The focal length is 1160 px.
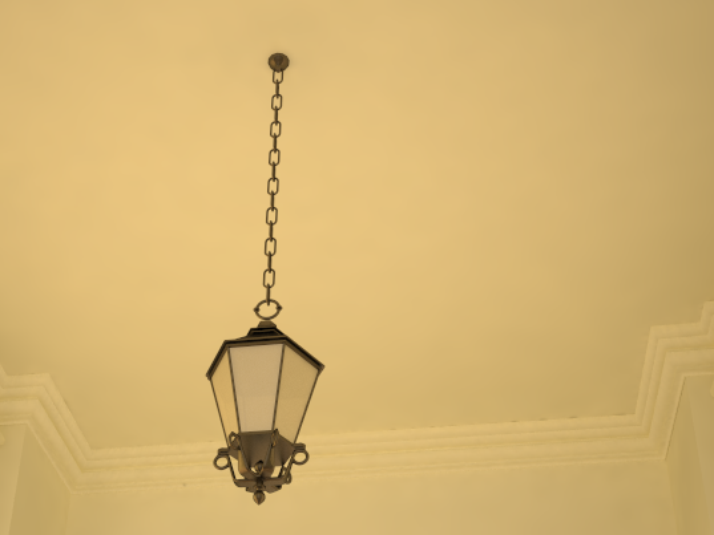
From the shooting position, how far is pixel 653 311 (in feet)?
25.1

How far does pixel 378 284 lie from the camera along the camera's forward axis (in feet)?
24.4

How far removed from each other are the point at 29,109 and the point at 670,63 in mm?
3257

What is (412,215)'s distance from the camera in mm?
6987

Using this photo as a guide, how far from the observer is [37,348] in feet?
25.8

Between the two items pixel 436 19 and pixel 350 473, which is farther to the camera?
pixel 350 473

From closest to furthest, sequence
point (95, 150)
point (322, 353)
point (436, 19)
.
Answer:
point (436, 19) < point (95, 150) < point (322, 353)

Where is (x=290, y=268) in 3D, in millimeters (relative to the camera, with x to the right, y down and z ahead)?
(-409, 12, 7313)

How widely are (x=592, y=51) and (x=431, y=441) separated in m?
3.38

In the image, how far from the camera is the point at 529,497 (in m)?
8.37

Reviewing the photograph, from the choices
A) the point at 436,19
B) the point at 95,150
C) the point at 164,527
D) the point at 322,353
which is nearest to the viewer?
the point at 436,19

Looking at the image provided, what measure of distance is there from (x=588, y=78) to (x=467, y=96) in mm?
599

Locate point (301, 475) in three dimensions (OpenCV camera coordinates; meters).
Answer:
(-0.41, 1.54, 8.65)

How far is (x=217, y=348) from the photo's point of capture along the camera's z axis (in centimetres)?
789

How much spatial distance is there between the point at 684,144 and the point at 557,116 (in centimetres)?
72

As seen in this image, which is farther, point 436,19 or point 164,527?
point 164,527

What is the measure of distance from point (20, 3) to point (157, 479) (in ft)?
13.1

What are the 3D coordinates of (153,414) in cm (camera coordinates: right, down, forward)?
(-149, 106, 848)

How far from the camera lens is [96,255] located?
7.20 metres

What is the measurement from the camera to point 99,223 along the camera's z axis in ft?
23.0

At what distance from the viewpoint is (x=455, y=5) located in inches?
235

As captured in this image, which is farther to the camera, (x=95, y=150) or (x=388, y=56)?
(x=95, y=150)

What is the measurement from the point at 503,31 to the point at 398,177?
1039 millimetres
